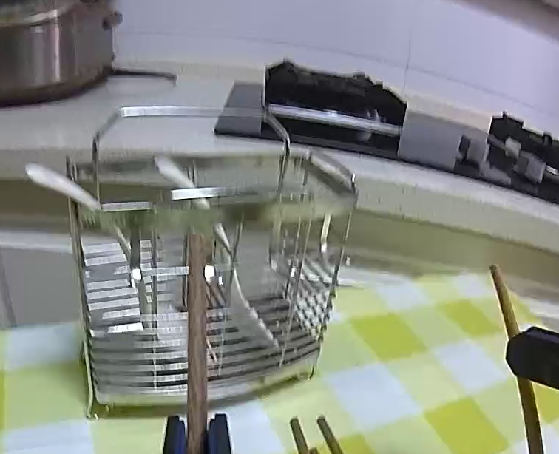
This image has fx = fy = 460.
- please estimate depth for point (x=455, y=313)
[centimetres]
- roughly 44.1 cm
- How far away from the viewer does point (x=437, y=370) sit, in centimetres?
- roughly 35.3 cm
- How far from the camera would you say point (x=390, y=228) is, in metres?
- roughly 0.510 m
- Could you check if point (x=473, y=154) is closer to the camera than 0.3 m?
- no
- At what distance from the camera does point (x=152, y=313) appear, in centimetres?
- roughly 23.9 cm
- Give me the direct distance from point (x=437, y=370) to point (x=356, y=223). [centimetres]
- roughly 20.1 cm
